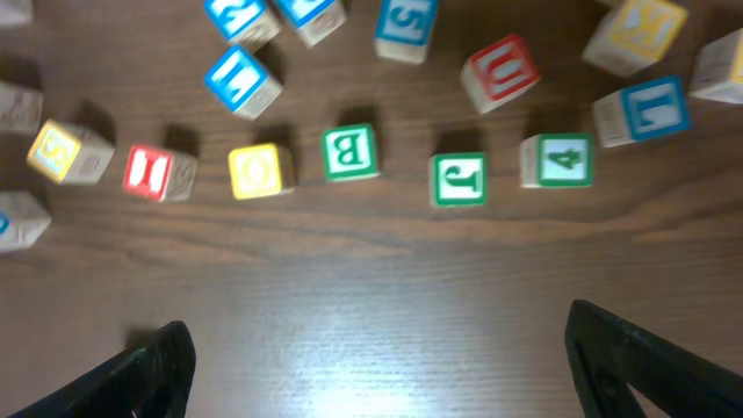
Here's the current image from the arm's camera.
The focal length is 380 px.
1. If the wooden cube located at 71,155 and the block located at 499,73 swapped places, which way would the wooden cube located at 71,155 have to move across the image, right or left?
right
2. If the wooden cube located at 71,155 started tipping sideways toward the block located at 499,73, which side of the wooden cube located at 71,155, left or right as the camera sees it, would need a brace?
right
